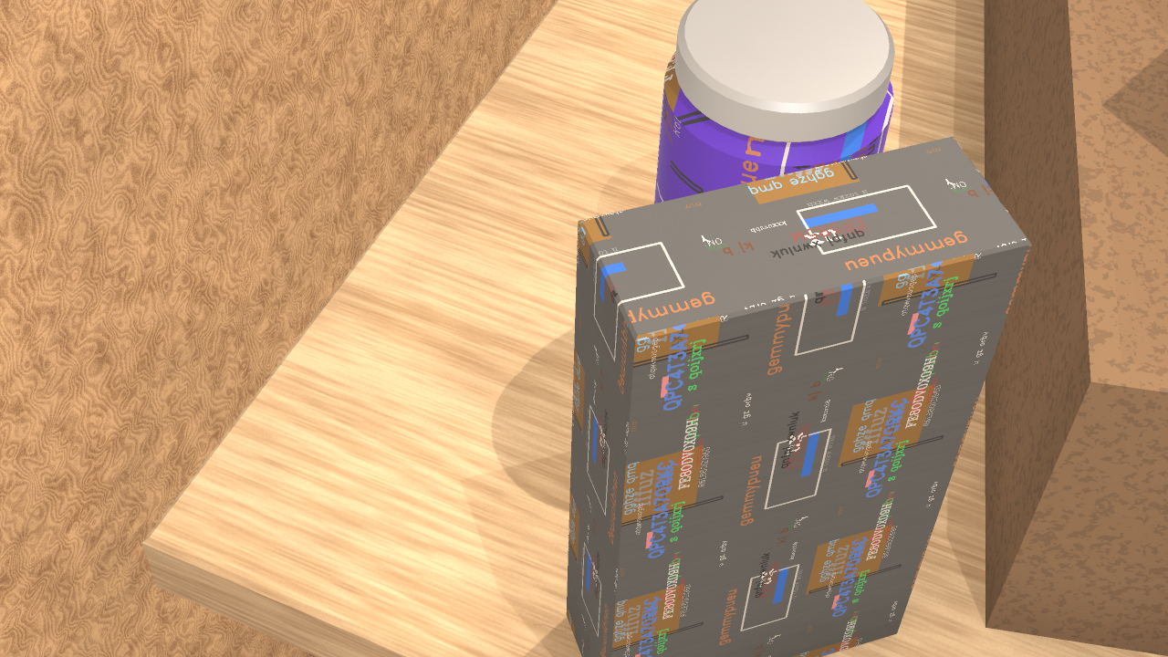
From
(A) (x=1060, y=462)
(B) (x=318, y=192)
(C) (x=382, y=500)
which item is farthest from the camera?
(B) (x=318, y=192)

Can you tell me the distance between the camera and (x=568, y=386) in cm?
53.7

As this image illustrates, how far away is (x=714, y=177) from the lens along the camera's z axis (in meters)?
0.47

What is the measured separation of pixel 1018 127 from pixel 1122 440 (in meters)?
0.18

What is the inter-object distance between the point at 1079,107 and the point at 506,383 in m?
0.21

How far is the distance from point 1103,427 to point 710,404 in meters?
0.12

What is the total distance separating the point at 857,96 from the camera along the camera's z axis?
1.473 ft

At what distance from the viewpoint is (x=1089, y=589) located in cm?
45.4

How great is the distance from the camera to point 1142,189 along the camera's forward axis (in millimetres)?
604

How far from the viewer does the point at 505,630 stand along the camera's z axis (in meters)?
0.47

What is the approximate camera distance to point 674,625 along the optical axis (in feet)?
1.39

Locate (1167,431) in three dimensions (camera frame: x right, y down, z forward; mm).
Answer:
(149, 26, 397)

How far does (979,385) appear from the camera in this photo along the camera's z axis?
1.258 feet

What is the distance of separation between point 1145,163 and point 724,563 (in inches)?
11.99

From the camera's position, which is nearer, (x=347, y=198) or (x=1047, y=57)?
(x=1047, y=57)

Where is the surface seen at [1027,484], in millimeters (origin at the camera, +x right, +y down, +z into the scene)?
(127, 45, 447)

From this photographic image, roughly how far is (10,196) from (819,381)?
38.2cm

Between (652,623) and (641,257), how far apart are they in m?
0.12

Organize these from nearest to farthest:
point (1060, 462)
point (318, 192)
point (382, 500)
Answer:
point (1060, 462) < point (382, 500) < point (318, 192)

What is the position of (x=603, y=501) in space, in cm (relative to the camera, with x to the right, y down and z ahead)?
(0.5, 4.3, 38.9)

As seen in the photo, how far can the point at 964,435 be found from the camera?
1.310 feet
